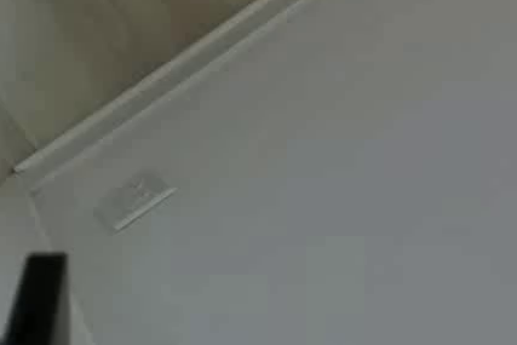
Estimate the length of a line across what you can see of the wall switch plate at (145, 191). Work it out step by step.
True span ≈ 8.0 cm
Opposite edges: (102, 222), (162, 179)
Apparent span = √((162 - 102)² + (222 - 179)²) = 74 px
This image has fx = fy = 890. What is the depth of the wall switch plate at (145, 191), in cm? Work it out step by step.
Depth = focal length × true span / apparent span = 890 × 8.0 / 74 = 96.2 cm
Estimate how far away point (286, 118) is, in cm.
90.1
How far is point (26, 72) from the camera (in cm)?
134.2
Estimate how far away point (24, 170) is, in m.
1.35
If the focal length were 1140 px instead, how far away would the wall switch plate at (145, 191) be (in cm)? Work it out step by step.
Depth = focal length × true span / apparent span = 1140 × 8.0 / 74 = 123.2 cm
